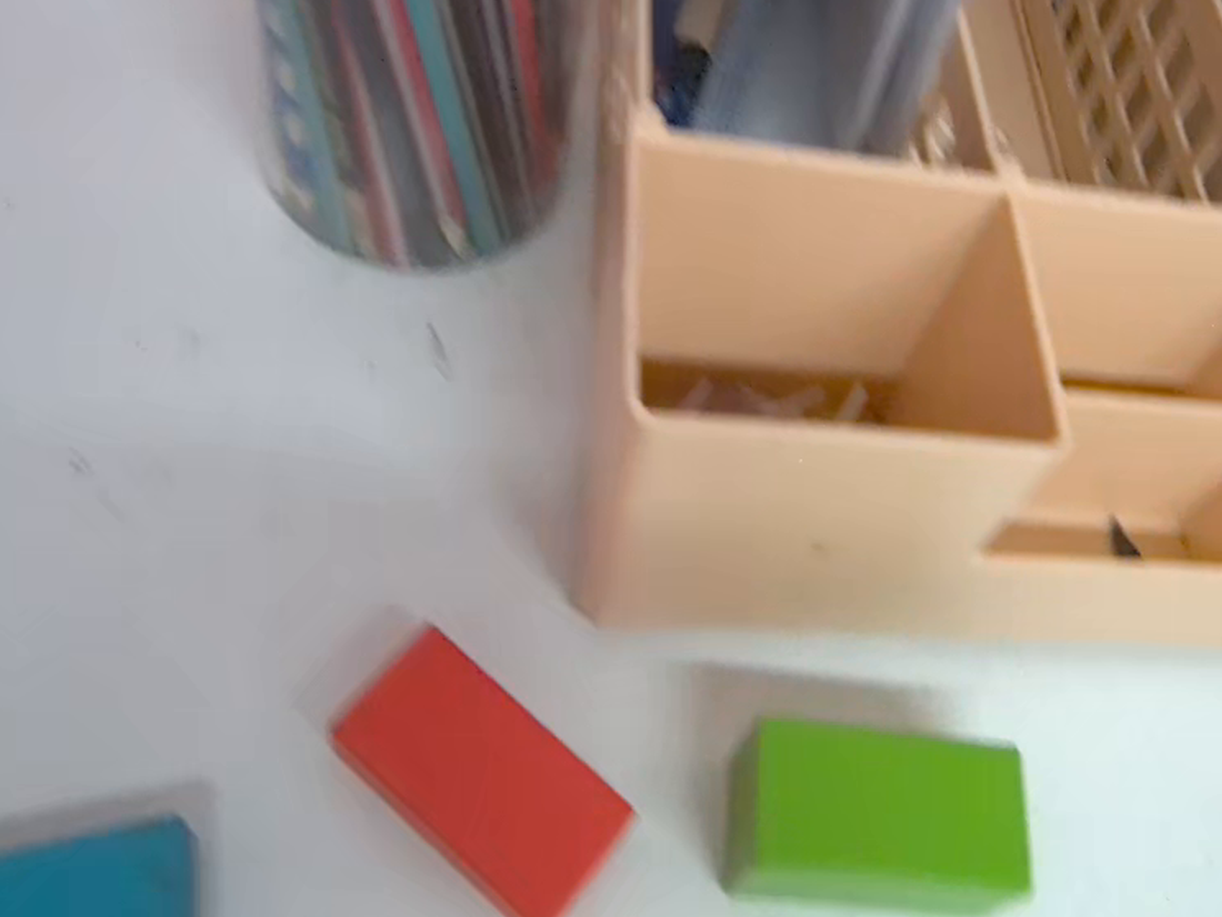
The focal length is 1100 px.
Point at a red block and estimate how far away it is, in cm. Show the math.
Location: (440, 737)
Edge pixels: (376, 683), (589, 880)
Size in the image = √((589 − 376)² + (880 − 683)²) = 290 px
Real size ≈ 5.8 cm
Depth = focal length × real size ÷ size in the image = 1100 × 5.8 ÷ 290 = 22.0 cm
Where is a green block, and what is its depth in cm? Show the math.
Location: (866, 819)
Edge pixels: (731, 804), (1025, 830)
Size in the image = √((1025 − 731)² + (830 − 804)²) = 295 px
Real size ≈ 6.2 cm
Depth = focal length × real size ÷ size in the image = 1100 × 6.2 ÷ 295 = 23.1 cm
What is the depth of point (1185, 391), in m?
0.294
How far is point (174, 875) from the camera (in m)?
0.205
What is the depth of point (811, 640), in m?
0.275
